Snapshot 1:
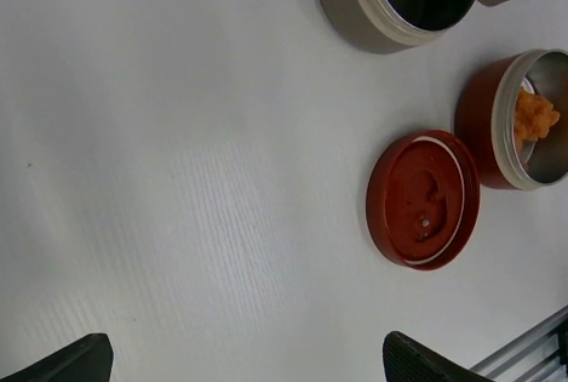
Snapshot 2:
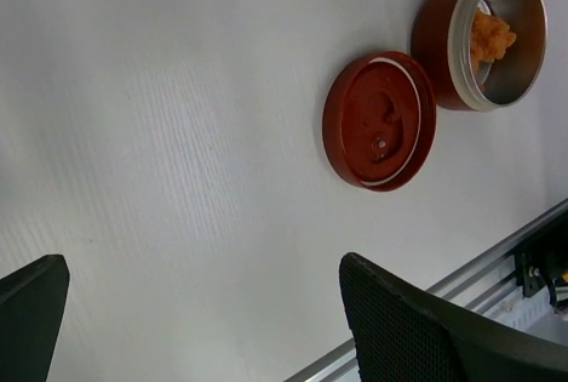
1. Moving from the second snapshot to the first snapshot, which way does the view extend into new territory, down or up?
Up
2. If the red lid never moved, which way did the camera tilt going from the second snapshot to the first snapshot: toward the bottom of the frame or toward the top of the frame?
Toward the top of the frame
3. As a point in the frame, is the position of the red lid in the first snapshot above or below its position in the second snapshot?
Below
